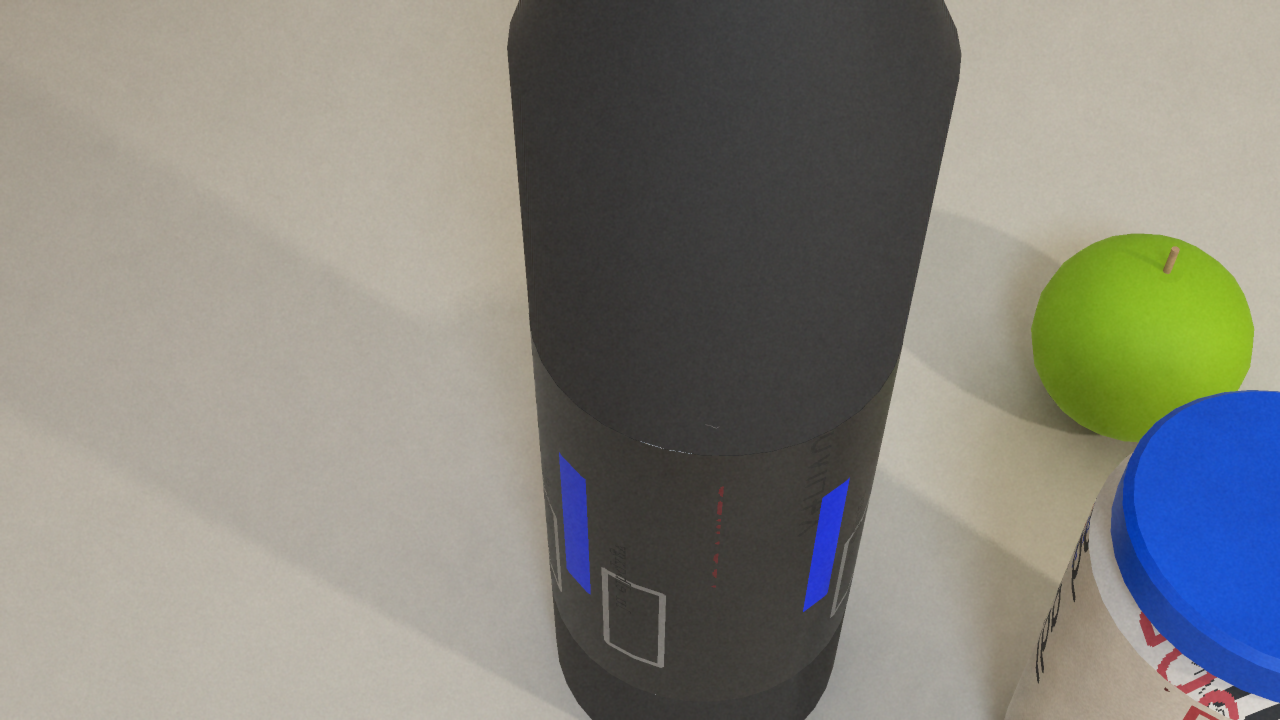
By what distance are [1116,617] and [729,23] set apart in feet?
0.566

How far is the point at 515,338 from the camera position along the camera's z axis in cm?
54.5

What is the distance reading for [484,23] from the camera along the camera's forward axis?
0.663 metres

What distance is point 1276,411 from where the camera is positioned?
1.151ft

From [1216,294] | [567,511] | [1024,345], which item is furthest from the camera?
[1024,345]

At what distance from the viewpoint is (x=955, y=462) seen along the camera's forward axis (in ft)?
1.672

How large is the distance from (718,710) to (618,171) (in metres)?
0.200

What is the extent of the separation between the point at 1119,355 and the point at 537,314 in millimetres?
229

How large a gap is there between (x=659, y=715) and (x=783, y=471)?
4.76 inches

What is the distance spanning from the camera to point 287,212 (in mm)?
587

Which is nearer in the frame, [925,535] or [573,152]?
[573,152]

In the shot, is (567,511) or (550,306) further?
(567,511)

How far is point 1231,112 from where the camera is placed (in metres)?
0.626

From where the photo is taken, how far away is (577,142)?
267 millimetres

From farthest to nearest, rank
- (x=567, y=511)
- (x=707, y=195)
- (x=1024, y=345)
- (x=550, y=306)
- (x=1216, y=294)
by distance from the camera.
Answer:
(x=1024, y=345)
(x=1216, y=294)
(x=567, y=511)
(x=550, y=306)
(x=707, y=195)

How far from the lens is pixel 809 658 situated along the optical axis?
41.3cm

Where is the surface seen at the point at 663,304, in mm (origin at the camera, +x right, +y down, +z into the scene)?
(5, -11, 286)

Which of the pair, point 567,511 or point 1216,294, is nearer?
point 567,511

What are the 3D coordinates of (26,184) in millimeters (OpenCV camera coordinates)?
(-247, -71, 596)

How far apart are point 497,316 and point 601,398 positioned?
239mm

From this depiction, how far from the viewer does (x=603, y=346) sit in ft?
0.999

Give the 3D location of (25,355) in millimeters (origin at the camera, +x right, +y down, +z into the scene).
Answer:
(-224, -2, 539)

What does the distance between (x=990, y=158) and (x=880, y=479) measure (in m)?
0.172
